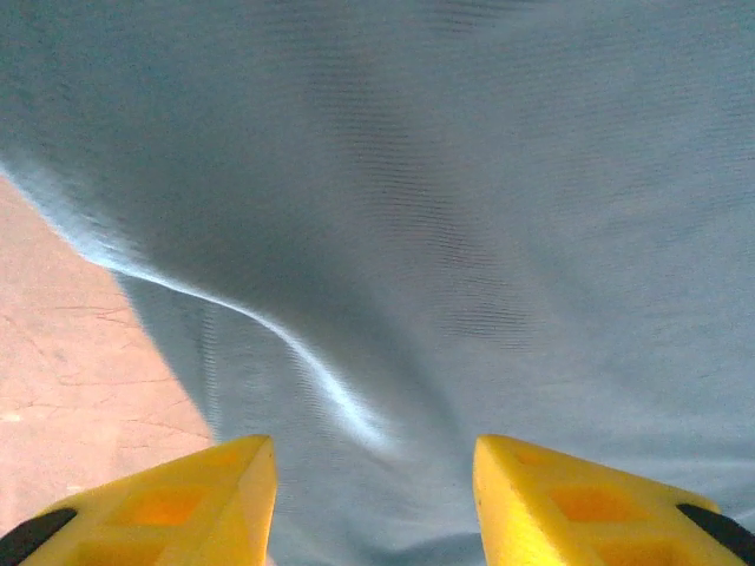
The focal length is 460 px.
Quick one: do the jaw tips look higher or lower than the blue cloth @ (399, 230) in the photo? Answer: lower
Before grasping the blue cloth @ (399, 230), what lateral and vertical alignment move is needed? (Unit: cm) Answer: right 0.7, up 3.2
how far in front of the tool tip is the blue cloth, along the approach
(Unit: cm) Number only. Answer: 4.8
